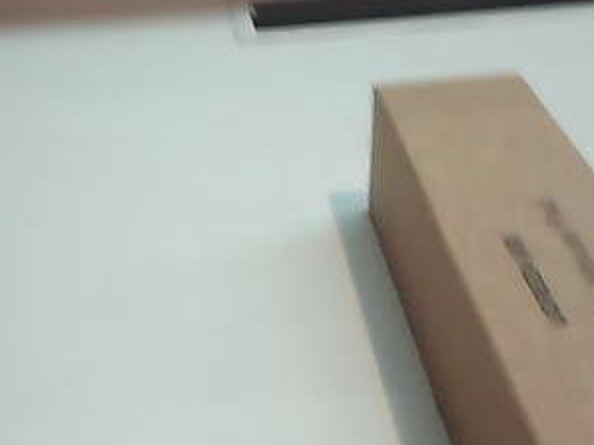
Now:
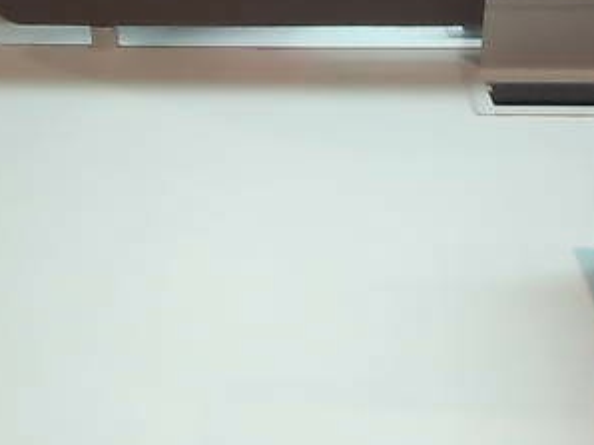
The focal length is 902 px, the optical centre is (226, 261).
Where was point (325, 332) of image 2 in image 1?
[70, 328]
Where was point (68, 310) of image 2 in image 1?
out of view
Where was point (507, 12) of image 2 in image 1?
out of view
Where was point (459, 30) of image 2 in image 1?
out of view
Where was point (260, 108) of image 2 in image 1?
[9, 55]
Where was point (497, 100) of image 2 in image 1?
[259, 22]
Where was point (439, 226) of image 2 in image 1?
[195, 182]
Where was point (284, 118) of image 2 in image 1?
[35, 65]
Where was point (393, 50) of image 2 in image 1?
out of view
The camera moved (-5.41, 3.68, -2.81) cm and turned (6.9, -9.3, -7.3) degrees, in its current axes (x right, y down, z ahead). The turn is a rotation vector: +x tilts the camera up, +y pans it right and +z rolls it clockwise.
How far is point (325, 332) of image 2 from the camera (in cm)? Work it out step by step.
Same point in image 1: (70, 328)
Lens distortion: small
Corrected for the turn = (70, 328) rotated by (-6.9, 9.3, 7.3) degrees = (202, 426)
Disparity in x = 202 - 325 = -123 px
Pixels from centre = 202 - 226 = -24 px
Depth = (focal length × move right - pixels from centre × move ahead) / disparity = (902 × (-5.41) - (-24) × (-2.81)) / (-123) = (-4879.82 - 67.44) / (-123) = -4947.26 / (-123) = 40.2 cm
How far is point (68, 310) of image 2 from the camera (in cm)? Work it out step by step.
Same point in image 1: out of view, so can't triangulate
Depth by eye ≈ 42.9 cm
